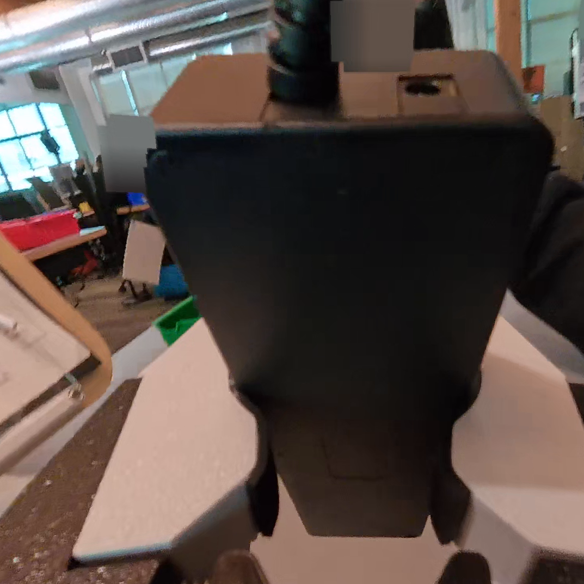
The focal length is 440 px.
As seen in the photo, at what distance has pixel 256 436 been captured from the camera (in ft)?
0.26

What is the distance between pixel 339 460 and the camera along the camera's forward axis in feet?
0.33

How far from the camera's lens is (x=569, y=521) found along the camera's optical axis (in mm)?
57

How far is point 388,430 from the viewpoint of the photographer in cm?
8.9

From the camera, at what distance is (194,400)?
89mm

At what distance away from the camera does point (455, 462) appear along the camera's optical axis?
0.07m

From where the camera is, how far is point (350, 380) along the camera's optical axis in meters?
0.08

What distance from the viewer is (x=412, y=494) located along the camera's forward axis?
10.7cm

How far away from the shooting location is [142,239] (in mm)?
3612

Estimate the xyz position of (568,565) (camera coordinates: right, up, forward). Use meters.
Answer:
(0.038, -0.038, 0.052)

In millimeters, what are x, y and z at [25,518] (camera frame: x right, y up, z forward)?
(-39, -35, 69)

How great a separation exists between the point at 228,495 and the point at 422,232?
49 mm

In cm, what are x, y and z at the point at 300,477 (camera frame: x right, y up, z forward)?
(0.3, -4.7, 10.7)
